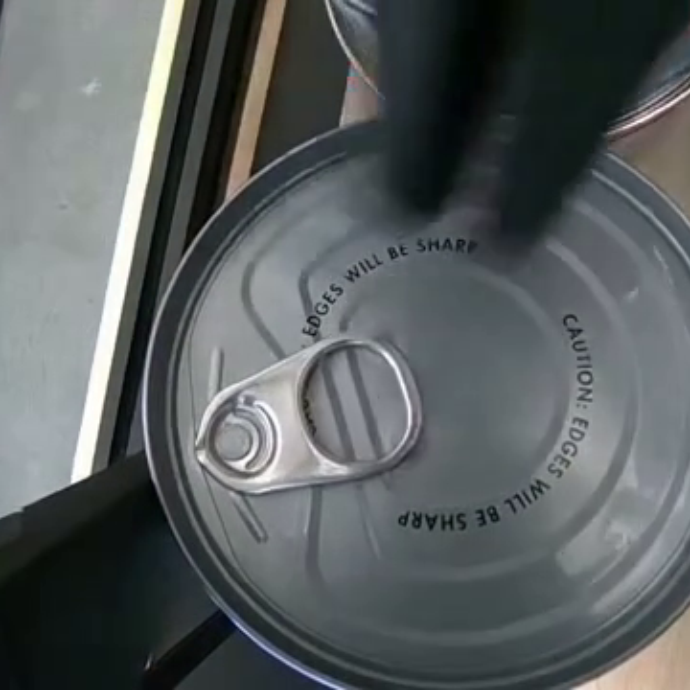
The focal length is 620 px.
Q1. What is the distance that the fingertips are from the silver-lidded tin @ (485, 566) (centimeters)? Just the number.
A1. 2.6

